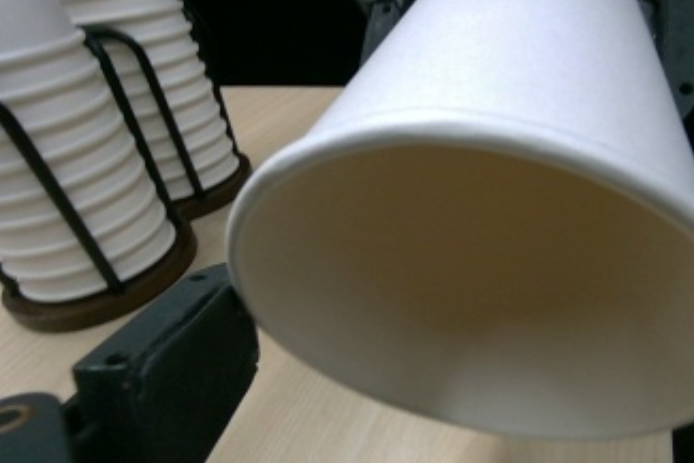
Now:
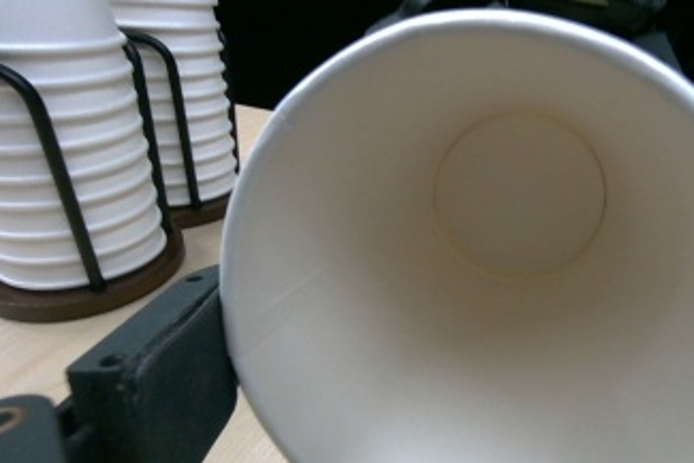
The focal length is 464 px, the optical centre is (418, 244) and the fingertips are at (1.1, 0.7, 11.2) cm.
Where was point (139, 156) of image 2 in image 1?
[128, 154]
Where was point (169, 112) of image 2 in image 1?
[151, 104]
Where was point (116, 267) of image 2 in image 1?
[130, 267]
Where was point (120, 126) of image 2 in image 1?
[101, 127]
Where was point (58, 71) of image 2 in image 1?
[21, 80]
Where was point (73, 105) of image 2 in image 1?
[46, 113]
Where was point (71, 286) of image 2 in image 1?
[92, 293]
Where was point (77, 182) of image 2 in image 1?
[71, 190]
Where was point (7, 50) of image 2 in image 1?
out of view
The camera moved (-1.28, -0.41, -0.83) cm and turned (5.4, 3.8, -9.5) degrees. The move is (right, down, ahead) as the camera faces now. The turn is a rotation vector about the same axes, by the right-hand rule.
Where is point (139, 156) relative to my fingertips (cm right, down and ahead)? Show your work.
Same point in image 1: (128, 154)
Lens distortion: small
Corrected for the turn = (128, 154) rotated by (-5.4, -3.8, 9.5) degrees = (106, 146)
Parallax in x = 106 − 139 = -33 px
Pixels from centre = 106 − 418 = -312 px
Depth = (focal length × move right − pixels from centre × move ahead) / parallax = (464 × (-1.28) − (-312) × (-0.83)) / (-33) = (-593.92 − 258.96) / (-33) = -852.88 / (-33) = 25.8 cm
Right of the camera = (x − centre x) × depth / focal length = (139 − 418) × 25.8 / 464 = -15.5 cm
Down from the camera = (y − centre y) × depth / focal length = (156 − 244) × 25.8 / 464 = -4.9 cm
From the fingertips = (right, down, depth) − fingertips = (-15.5, -4.9, 25.8) − (1.1, 0.7, 11.2) = (-16.6, -5.6, 14.6) cm
Between the fingers? no
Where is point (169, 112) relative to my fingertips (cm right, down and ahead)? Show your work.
Same point in image 1: (151, 104)
Lens distortion: small
Corrected for the turn = (151, 104) rotated by (-5.4, -3.8, 9.5) degrees = (141, 101)
Parallax in x = 141 − 169 = -28 px
Pixels from centre = 141 − 418 = -277 px
Depth = (focal length × move right − pixels from centre × move ahead) / parallax = (464 × (-1.28) − (-277) × (-0.83)) / (-28) = (-593.92 − 229.91) / (-28) = -823.83 / (-28) = 29.4 cm
Right of the camera ≈ -15.9 cm
Down from the camera ≈ -8.5 cm
From the fingertips = (right, down, depth) − fingertips = (-15.9, -8.5, 29.4) − (1.1, 0.7, 11.2) = (-17.0, -9.2, 18.2) cm
Between the fingers? no
